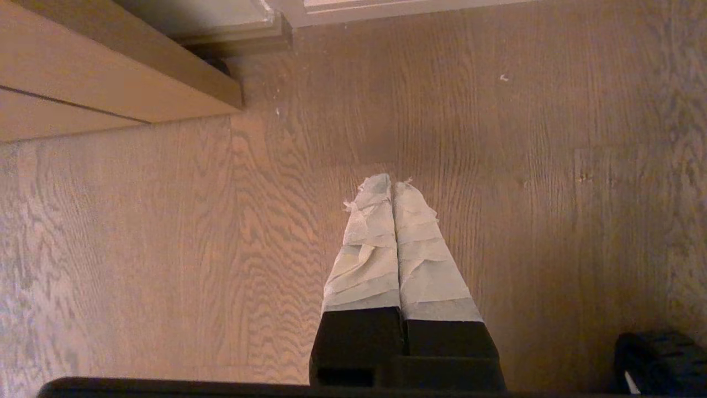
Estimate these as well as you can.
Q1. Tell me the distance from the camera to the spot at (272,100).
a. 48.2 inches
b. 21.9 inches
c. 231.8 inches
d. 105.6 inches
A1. b. 21.9 inches

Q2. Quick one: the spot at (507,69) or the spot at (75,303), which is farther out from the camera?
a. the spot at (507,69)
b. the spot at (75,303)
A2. b. the spot at (75,303)

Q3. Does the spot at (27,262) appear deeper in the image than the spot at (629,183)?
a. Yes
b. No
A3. a. Yes

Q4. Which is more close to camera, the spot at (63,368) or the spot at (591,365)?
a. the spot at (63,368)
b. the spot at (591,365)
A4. b. the spot at (591,365)

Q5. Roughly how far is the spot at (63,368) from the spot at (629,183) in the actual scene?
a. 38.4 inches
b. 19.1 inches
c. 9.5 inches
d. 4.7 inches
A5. a. 38.4 inches

